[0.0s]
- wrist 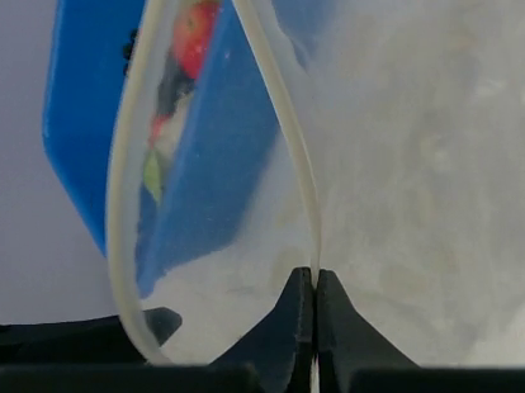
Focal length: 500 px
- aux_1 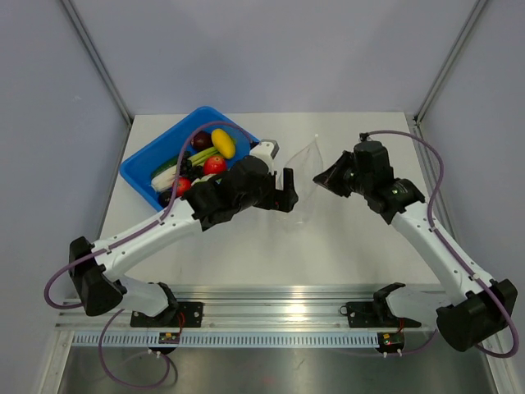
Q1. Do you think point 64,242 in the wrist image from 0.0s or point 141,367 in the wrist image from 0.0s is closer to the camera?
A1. point 141,367 in the wrist image from 0.0s

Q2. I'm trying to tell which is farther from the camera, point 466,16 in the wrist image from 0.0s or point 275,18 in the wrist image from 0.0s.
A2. point 275,18 in the wrist image from 0.0s

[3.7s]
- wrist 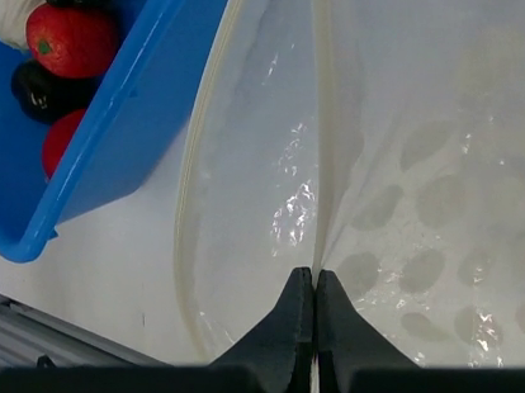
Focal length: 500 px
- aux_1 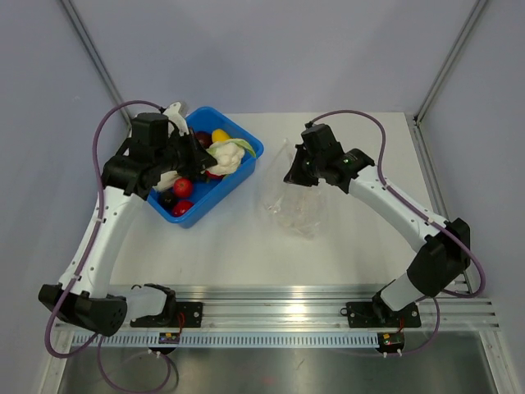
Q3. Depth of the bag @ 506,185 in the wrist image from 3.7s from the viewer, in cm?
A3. 31.5

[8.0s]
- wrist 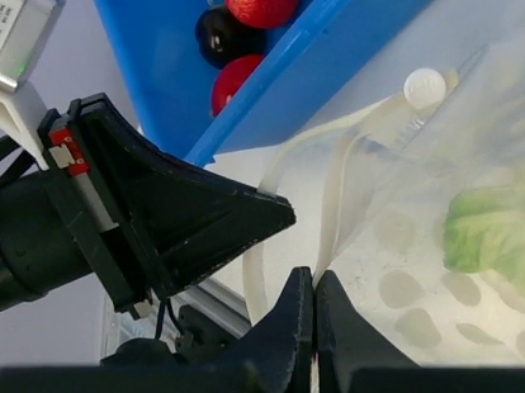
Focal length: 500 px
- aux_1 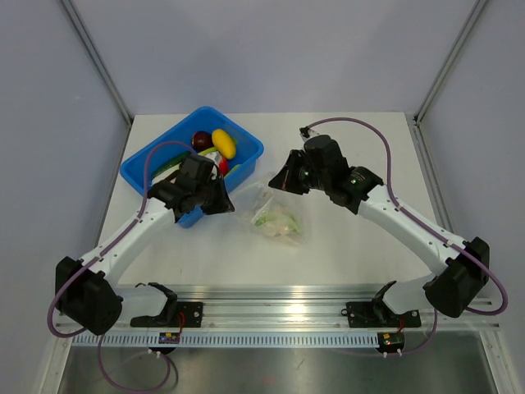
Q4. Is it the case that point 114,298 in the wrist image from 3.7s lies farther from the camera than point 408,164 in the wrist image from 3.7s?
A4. Yes.

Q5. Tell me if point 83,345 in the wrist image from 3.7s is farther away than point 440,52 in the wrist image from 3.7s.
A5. Yes.

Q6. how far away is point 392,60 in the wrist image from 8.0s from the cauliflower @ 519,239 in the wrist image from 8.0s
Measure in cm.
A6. 18.0

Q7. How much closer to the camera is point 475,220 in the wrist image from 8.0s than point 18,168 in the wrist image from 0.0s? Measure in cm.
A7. 45.4

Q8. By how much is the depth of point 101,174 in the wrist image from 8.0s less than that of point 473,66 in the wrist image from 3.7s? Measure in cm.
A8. 9.7

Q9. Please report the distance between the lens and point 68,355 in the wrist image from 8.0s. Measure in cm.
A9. 80.5

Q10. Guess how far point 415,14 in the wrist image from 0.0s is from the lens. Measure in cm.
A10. 36.1

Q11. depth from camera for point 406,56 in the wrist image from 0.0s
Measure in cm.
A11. 36.7

